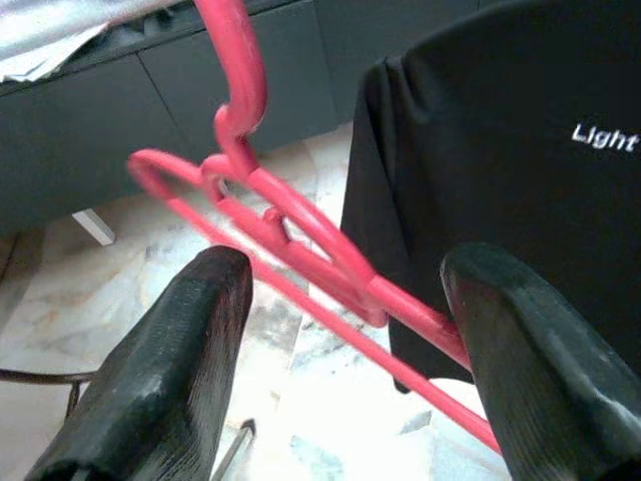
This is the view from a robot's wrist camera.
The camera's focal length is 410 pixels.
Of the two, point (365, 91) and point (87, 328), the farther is point (87, 328).
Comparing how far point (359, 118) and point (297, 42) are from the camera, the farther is point (297, 42).
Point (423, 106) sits 248 mm from the camera.
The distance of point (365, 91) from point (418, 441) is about 706 mm.
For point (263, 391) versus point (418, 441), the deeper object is point (263, 391).
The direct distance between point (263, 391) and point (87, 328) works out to 556 mm.
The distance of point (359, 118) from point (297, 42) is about 691 mm.
